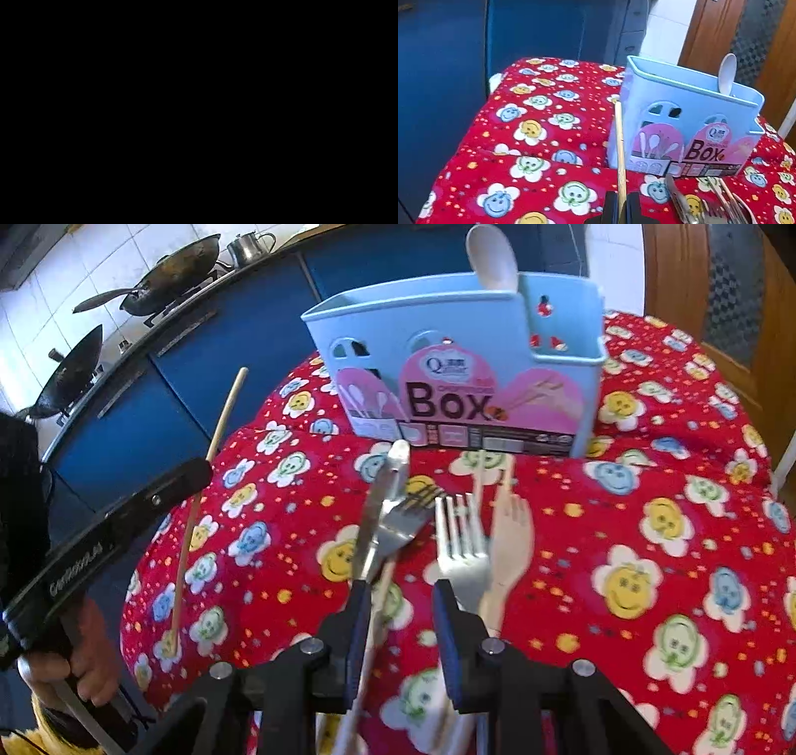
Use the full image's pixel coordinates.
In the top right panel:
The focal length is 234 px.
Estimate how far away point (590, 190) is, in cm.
22.3
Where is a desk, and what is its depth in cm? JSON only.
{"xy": [478, 182], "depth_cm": 19.2}
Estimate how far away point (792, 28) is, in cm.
107.9
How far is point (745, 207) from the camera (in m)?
0.232
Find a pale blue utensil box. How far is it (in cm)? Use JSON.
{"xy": [686, 125], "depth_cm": 22.8}
